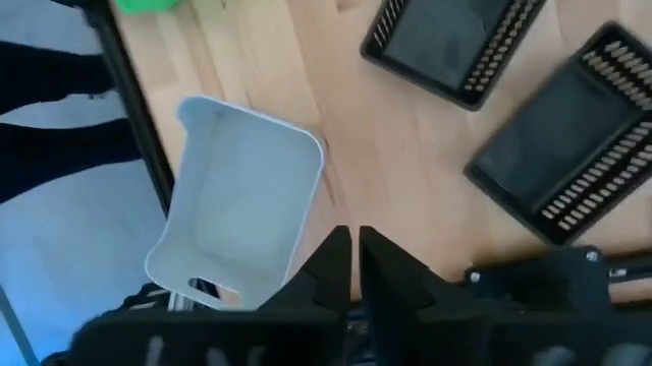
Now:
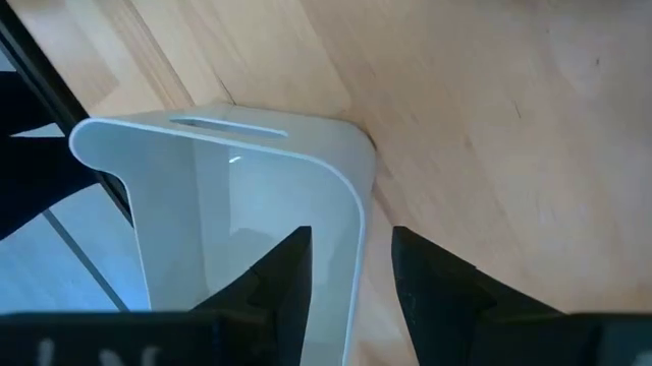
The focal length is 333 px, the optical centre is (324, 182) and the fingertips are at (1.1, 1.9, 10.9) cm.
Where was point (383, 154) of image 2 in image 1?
[331, 151]
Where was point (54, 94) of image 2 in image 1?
[130, 84]
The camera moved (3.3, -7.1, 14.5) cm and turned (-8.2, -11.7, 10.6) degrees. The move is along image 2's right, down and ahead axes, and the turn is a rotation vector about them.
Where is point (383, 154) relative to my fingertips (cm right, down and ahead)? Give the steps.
In image 1: (331, 151)
Lens distortion: small
With the camera's turn undone = (331, 151) rotated by (8.2, 11.7, -10.6) degrees = (390, 93)
Shift in y = 93 - 154 = -61 px
Pixels from centre = 93 - 182 = -89 px
Depth = (focal length * move down - pixels from centre * move ahead) / shift = (333 * (-7.1) - (-89) * 14.5) / (-61) = (-2364.3 - (-1290.5)) / (-61) = -1073.8 / (-61) = 17.6 cm
Right of the camera = (x - centre x) * depth / focal length = (383 - 324) * 17.6 / 333 = 3.1 cm
Down from the camera = (y - centre y) * depth / focal length = (154 - 182) * 17.6 / 333 = -1.5 cm
Offset = (right, down, depth) - fingertips = (3.1, -1.5, 17.6) - (1.1, 1.9, 10.9) = (2.0, -3.4, 6.7) cm
Between the fingers? no
